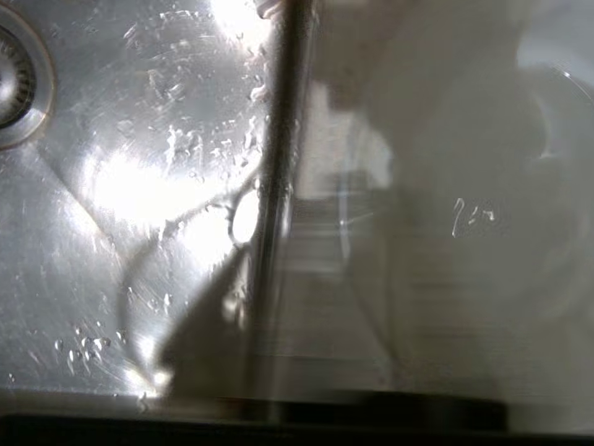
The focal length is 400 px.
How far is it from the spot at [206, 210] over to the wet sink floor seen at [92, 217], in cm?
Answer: 9.8 cm
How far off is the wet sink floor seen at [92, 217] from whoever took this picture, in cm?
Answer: 36.1 cm
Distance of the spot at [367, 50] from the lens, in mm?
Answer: 335 mm
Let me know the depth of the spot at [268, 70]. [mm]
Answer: 341 mm
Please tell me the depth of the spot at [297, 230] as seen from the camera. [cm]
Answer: 34.6 cm
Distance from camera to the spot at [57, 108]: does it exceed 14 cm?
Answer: yes
